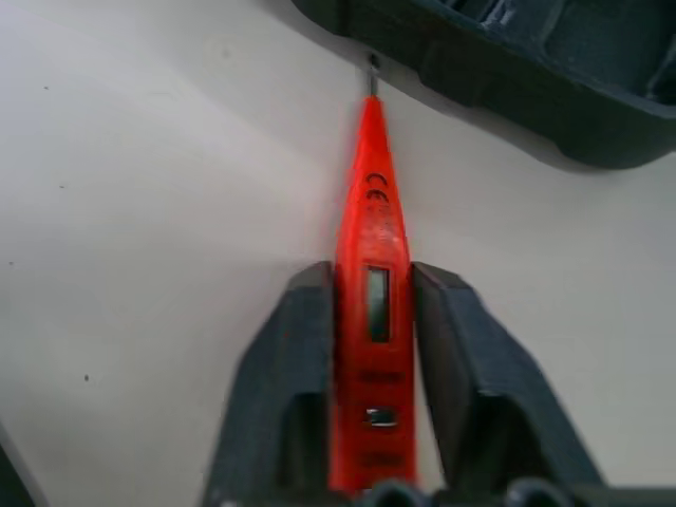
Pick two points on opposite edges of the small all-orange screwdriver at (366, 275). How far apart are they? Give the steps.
Real span ≈ 1.7 cm
Edges: (335, 275), (409, 275)
Span in the image = 409 - 335 = 74 px
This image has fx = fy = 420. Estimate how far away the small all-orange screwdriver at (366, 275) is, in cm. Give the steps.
Depth = focal length × real span / span in the image = 420 × 1.7 / 74 = 9.6 cm
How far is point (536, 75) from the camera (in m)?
0.09
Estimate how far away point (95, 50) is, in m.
0.11
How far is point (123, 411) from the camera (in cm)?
8.8
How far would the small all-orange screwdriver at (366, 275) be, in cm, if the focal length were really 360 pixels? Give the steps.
Depth = focal length × real span / span in the image = 360 × 1.7 / 74 = 8.3 cm
